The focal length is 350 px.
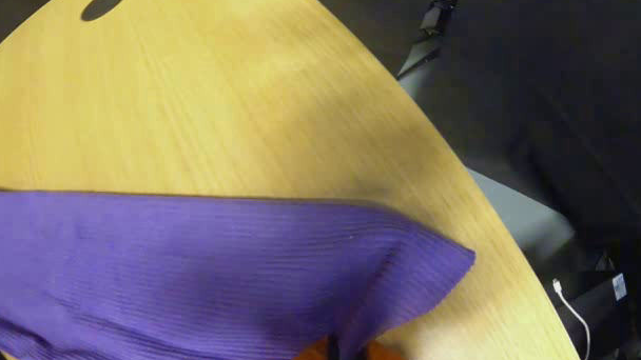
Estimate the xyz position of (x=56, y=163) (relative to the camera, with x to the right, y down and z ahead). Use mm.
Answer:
(-175, -17, 174)

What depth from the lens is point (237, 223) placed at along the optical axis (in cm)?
14.6

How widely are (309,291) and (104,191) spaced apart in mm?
129

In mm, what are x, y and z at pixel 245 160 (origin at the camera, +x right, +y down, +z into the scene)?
(-36, -11, 159)

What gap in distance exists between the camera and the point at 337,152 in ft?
0.512

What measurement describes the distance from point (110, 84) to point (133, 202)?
0.339 feet

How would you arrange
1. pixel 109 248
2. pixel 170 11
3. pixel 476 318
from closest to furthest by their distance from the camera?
pixel 476 318, pixel 109 248, pixel 170 11

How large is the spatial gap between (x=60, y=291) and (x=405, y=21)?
28.16 inches

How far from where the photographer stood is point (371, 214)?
0.463 ft

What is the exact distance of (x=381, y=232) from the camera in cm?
13.6

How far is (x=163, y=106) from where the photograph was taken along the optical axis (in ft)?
0.575

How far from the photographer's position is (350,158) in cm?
15.5

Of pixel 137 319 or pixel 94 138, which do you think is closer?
pixel 137 319

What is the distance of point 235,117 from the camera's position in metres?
0.167

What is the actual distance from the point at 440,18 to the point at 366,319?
2.401ft

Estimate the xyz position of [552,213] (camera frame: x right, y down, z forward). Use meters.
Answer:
(0.642, 0.090, 0.776)

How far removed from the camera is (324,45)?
0.582 ft

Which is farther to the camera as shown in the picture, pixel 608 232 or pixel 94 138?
pixel 608 232

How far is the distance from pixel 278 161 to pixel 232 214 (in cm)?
3.5

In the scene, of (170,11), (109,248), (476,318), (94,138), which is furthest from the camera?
(170,11)

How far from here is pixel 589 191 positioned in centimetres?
57.3

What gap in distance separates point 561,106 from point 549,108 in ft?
0.103
